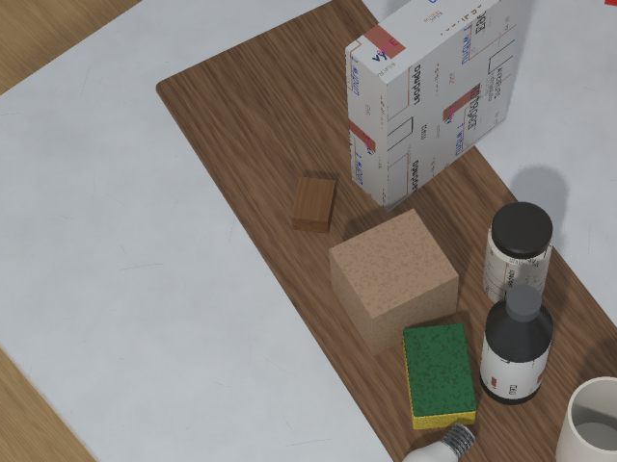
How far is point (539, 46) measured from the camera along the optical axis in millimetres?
1476

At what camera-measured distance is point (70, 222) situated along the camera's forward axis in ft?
4.569

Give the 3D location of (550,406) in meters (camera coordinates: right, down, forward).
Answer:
(0.230, 0.167, 1.256)

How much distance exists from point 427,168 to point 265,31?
0.900ft

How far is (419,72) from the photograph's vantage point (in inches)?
47.82

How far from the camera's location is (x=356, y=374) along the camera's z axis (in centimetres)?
128.4

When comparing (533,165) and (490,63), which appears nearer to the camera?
(490,63)

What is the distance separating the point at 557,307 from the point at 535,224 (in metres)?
0.123

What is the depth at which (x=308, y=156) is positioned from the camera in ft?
4.650

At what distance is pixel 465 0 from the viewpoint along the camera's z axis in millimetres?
1229

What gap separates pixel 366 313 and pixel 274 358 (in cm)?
12.0

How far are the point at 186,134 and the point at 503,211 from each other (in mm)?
385

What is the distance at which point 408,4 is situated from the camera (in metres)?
1.230

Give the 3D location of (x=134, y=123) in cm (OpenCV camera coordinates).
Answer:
(-18.9, -11.7, 145.3)

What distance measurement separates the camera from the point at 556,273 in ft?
4.356

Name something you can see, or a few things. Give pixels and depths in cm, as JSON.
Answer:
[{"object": "mug", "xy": [608, 422], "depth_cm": 123.1}, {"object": "bottle", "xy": [516, 346], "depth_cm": 116.0}, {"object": "box", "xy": [393, 280], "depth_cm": 124.1}]
